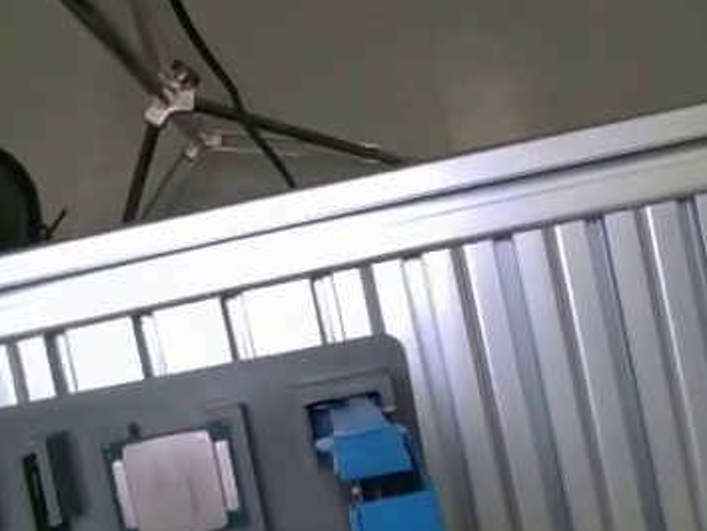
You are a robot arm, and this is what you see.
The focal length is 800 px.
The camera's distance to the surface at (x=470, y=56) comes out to 118 centimetres.
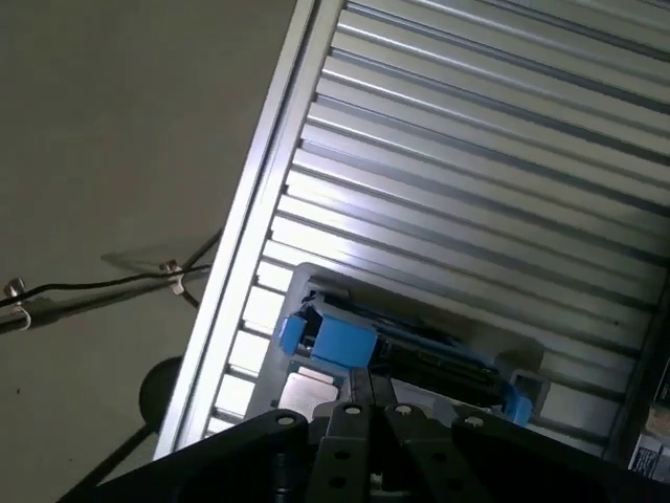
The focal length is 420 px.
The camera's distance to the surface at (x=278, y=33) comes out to 114 centimetres.
